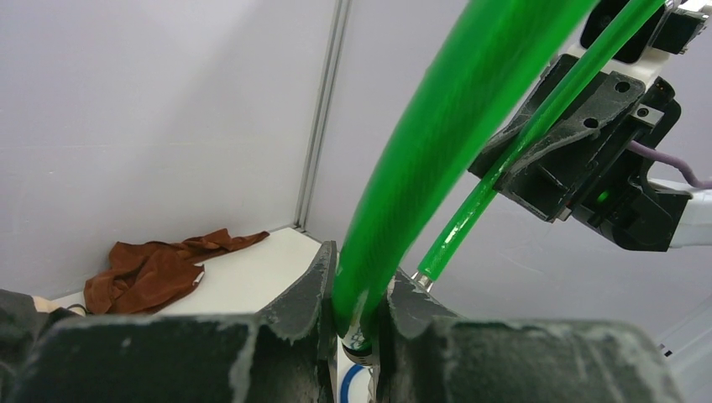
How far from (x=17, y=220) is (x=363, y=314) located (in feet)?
2.143

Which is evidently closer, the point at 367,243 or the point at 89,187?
the point at 367,243

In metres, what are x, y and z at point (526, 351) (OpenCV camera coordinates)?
(0.015, 0.013, 0.033)

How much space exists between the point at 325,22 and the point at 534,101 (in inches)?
30.53

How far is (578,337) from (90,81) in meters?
0.683

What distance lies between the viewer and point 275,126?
869 mm

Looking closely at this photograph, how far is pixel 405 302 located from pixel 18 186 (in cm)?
65.2

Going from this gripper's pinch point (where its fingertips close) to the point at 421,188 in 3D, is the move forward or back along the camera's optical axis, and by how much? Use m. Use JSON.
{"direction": "back", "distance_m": 0.077}

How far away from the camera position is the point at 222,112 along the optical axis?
736mm

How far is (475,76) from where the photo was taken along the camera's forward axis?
6.0 cm

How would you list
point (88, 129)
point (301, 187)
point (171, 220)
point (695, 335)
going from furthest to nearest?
point (301, 187) → point (171, 220) → point (88, 129) → point (695, 335)

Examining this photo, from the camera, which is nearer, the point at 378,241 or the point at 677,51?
the point at 378,241

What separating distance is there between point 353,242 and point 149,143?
0.676 m

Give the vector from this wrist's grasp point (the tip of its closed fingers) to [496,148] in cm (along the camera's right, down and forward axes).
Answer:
(7.7, -4.9, 5.2)

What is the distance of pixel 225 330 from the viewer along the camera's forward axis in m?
0.034

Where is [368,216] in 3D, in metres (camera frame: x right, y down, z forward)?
(0.001, 0.003, 0.080)

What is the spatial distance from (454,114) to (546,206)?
0.205 meters

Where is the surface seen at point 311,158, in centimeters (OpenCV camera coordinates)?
(-13.9, -12.3, 100.8)

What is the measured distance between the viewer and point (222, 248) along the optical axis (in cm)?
78.9

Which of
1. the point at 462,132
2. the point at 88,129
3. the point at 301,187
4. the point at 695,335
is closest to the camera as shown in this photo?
the point at 462,132

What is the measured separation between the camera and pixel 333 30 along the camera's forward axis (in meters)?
0.913

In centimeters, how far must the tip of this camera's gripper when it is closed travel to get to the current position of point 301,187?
90.2

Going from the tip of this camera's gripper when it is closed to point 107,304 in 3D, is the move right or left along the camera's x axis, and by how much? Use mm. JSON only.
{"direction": "left", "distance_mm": 369}

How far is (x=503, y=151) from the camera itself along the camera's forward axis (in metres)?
0.201

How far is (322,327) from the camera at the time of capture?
0.076m

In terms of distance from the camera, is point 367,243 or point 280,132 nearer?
point 367,243

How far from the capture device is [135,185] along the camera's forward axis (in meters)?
0.642
